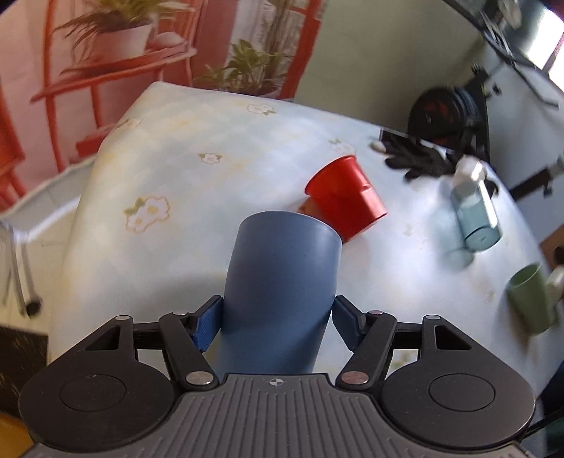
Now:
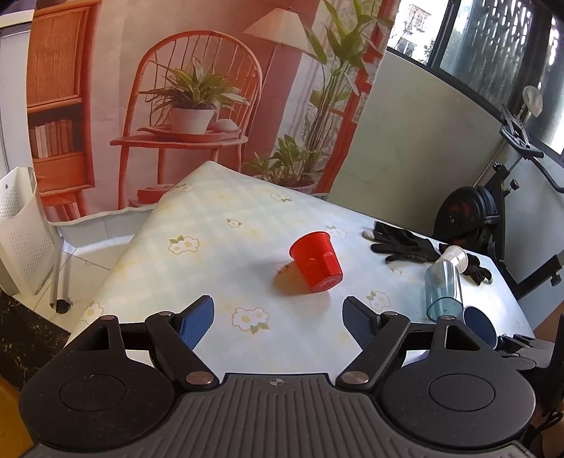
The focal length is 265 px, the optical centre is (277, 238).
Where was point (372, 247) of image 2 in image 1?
[387, 162]
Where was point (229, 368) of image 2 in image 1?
hidden
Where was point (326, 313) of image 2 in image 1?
[370, 267]
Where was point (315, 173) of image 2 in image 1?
[278, 77]
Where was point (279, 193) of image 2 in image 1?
[256, 104]
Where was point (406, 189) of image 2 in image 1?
[375, 87]
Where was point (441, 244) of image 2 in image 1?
[447, 153]
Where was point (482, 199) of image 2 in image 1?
[461, 100]
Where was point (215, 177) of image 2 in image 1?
[167, 100]
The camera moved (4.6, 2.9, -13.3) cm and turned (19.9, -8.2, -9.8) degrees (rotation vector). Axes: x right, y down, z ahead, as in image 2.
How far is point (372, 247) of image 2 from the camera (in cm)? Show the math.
Match in image 1: (387, 162)
Lens distortion: too large to triangulate
Estimated depth ≈ 49.0 cm
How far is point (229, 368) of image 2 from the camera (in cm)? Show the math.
Match in image 1: hidden, so can't triangulate
Estimated depth ≈ 25.1 cm
